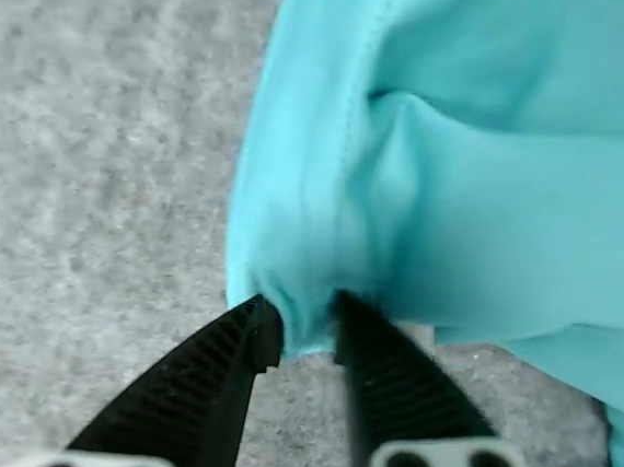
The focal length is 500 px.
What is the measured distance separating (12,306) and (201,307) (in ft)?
0.175

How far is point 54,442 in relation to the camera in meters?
0.155

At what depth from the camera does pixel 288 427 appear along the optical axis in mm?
158

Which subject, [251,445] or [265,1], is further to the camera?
[251,445]

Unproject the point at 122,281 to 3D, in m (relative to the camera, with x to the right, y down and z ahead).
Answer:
(-0.051, 0.013, 0.133)

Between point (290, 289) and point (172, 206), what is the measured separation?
38 millimetres

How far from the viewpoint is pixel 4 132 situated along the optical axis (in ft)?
0.393

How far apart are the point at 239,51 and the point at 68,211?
6.0 centimetres

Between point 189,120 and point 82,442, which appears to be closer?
point 82,442

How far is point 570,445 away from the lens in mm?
176

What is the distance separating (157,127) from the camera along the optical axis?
119 mm

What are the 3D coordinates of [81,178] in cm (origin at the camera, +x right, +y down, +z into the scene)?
(-5.8, -1.4, 12.4)

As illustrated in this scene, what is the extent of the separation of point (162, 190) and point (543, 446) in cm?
15.3

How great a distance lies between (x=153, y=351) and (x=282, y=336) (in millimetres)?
40

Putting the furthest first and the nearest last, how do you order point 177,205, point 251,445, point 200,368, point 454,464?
point 251,445 > point 177,205 > point 200,368 > point 454,464

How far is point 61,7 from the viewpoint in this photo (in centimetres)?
10.9

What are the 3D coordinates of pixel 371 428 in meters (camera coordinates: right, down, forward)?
(0.010, 0.033, 0.085)

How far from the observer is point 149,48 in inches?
4.46

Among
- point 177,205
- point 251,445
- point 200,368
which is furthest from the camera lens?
point 251,445

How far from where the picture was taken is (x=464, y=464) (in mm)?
76

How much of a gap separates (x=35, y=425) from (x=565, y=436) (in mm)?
174

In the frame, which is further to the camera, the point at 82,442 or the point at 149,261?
the point at 149,261

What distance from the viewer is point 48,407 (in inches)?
5.95
